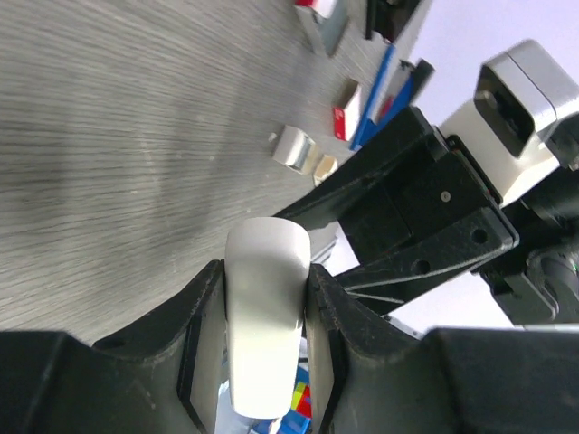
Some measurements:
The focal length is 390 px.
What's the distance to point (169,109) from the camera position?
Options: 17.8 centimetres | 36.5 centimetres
17.8 centimetres
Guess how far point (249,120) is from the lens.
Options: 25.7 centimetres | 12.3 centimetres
25.7 centimetres
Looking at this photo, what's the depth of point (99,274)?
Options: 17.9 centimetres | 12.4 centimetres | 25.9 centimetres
17.9 centimetres
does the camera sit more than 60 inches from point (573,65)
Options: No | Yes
No
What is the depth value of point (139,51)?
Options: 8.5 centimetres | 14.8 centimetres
14.8 centimetres
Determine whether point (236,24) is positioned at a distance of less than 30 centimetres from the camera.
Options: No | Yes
Yes
